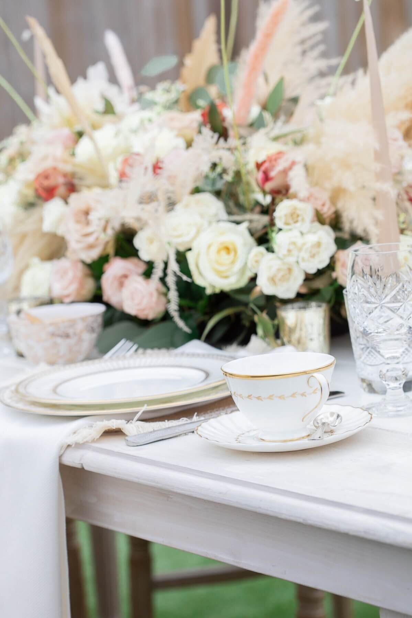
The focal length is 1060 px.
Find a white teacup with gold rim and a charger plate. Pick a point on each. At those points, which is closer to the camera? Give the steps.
White teacup with gold rim: at (281, 391), depth ≈ 83.3 cm
Charger plate: at (125, 380), depth ≈ 109.3 cm
Depths: 83.3 < 109.3
Answer: white teacup with gold rim
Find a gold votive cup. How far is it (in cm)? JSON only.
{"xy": [305, 325], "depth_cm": 117.0}
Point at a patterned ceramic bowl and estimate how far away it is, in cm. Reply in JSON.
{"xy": [57, 332], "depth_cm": 124.5}
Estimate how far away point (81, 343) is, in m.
1.264
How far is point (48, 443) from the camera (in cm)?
92.8
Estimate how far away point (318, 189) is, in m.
1.196
